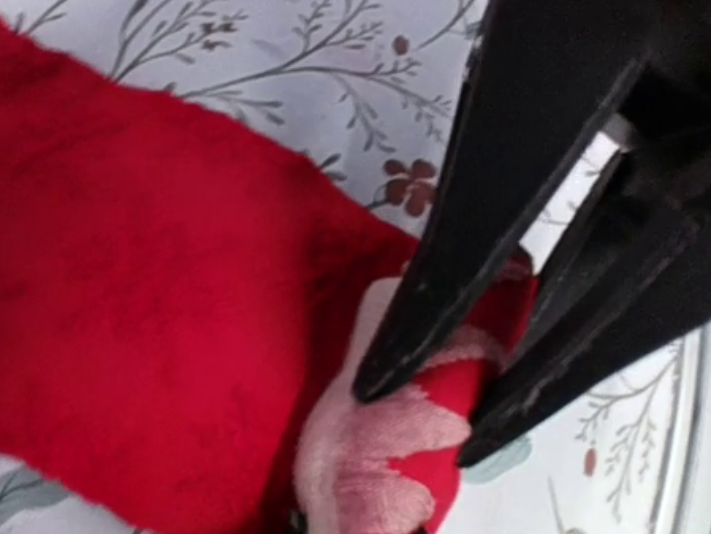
> checking depth order, the spot at pixel (x=379, y=533) or the spot at pixel (x=187, y=292) nearer the camera?
the spot at pixel (x=379, y=533)
> I need to know if the socks near (x=86, y=297) is closer than 0.2 metres to the camera.
yes
> Kindly provide the distance between the socks near (x=86, y=297) and the spot at pixel (x=7, y=525). Round it.
0.05 metres
> how far the spot at pixel (x=15, y=181) from the spot at pixel (x=694, y=320)
Round it.
0.12 metres
> How far does the spot at pixel (x=7, y=525) lie from the point of view of this shot? Round it.
0.08 metres
